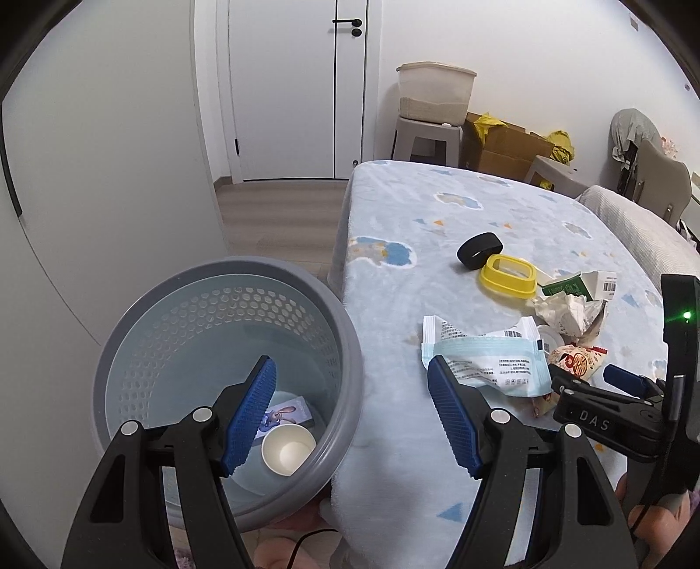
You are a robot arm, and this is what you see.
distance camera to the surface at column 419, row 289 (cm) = 27
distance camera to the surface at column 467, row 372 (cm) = 18
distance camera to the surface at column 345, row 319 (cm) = 22
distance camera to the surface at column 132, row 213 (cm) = 37
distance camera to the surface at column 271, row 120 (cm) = 126
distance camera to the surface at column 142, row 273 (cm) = 43
